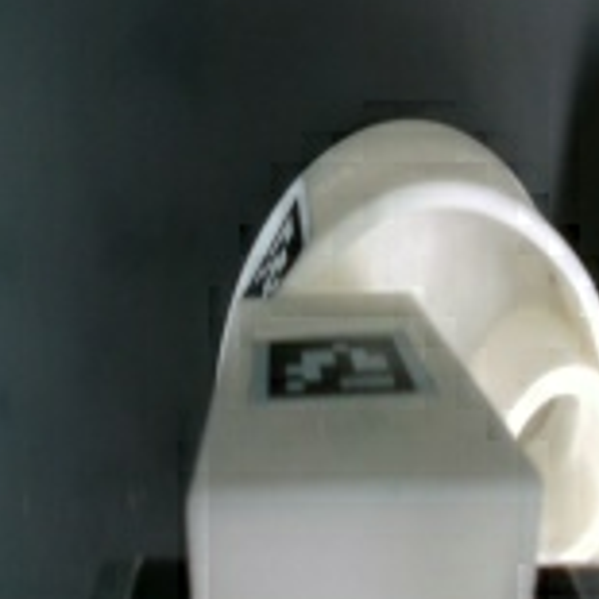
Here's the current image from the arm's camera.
Which one's further back, the surface at 106,523 or the surface at 114,79? Reply in plain English.
Answer:
the surface at 106,523
Which one's further back, the surface at 21,86 or the surface at 110,550? Reply in plain English.
Answer:
the surface at 110,550
distance camera the surface at 570,56
Round it. Reply in plain English.
Answer:
Around 6 in.
What's the depth of the surface at 183,237 in this frame? Round it. Reply in plain English.
Answer:
6 in or so.
Compute the depth of the surface at 183,40 in camera coordinates. Round it. Reply in plain English.
Answer:
It's roughly 6 in from the lens.
Tell me how far it is between the surface at 183,237 and the surface at 110,550. Round it. Reply in plain English.
Answer:
That's roughly 2 in.
